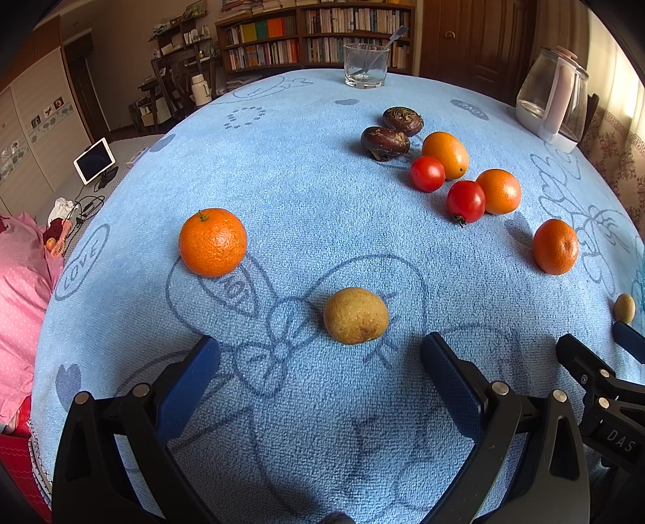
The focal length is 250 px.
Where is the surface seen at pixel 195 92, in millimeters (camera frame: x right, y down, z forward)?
(-890, -1236, 1278)

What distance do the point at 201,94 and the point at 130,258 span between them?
72.07 inches

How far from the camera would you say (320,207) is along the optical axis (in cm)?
15.7

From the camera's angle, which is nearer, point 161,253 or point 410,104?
point 161,253

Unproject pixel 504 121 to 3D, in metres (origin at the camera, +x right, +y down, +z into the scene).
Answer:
(0.302, -0.235, 0.269)

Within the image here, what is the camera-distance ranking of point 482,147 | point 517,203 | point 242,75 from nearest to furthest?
point 517,203
point 482,147
point 242,75

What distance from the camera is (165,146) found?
22.0 centimetres

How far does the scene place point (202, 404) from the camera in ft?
0.293

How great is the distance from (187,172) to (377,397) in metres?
0.220

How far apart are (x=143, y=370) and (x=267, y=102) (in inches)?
12.79

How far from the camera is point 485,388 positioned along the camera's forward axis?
6.2 centimetres

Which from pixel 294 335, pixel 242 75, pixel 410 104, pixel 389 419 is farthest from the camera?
pixel 242 75

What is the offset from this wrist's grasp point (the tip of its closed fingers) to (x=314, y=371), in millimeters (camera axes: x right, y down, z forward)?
(-2, 11, -31)

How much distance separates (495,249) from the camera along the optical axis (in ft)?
0.438

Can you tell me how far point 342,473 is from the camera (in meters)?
0.072

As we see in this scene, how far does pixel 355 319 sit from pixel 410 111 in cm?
22.4

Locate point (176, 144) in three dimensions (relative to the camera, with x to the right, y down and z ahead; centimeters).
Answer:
(-16.0, -13.6, 21.9)

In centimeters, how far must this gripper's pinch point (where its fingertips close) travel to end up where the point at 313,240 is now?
5.1

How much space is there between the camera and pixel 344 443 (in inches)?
3.16

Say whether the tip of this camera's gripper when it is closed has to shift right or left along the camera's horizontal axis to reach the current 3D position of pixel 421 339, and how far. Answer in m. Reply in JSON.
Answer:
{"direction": "right", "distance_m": 0.048}

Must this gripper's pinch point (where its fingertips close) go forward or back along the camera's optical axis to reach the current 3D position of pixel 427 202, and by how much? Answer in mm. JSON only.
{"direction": "forward", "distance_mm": 28}

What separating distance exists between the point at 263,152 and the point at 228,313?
0.489 ft

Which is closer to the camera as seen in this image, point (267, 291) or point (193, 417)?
point (193, 417)

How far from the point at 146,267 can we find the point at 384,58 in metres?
0.418

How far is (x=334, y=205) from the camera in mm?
158

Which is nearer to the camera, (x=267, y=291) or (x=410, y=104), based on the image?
(x=267, y=291)

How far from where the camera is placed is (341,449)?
7.9 centimetres
